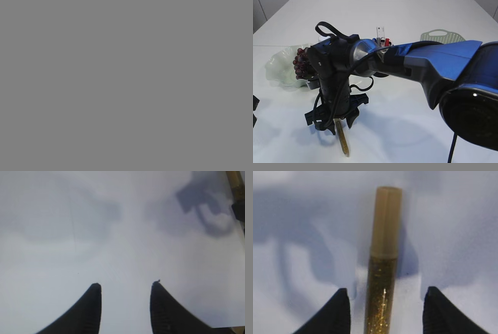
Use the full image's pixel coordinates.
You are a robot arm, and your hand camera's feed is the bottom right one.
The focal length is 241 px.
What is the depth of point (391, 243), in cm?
11.3
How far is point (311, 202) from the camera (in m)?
0.120
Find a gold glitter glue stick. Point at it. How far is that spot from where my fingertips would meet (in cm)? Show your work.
Where the fingertips would meet: pixel (385, 294), depth ~ 12.1 cm
Gold glitter glue stick: pixel (379, 317), depth ~ 12.4 cm
Ahead = object depth - fingertip depth = 12.4 - 12.1 = 0.3 cm
Right of the fingertips ~ -0.3 cm
Down from the fingertips ~ 1.3 cm
Straight-line distance = sqrt(ahead**2 + right**2 + down**2) = sqrt(0.3**2 + (-0.3)**2 + 1.3**2) = 1.4 cm
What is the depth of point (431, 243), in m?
0.124
